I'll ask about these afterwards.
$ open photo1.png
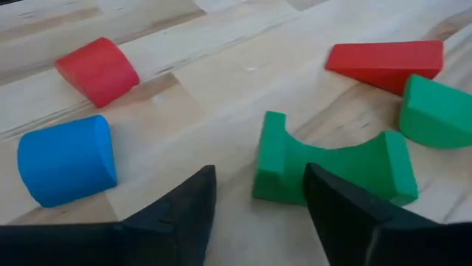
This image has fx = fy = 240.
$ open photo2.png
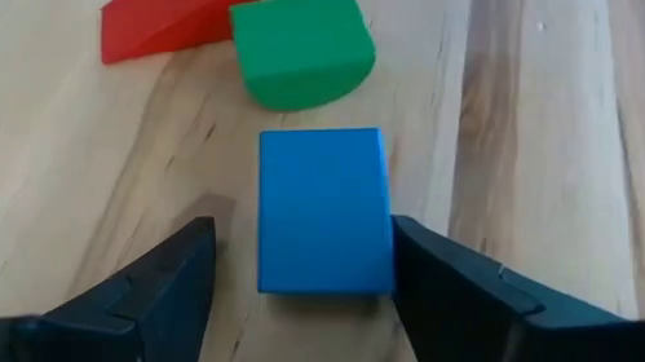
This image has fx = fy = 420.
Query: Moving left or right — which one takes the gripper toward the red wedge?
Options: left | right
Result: left
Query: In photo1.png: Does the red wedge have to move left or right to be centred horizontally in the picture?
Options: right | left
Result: left
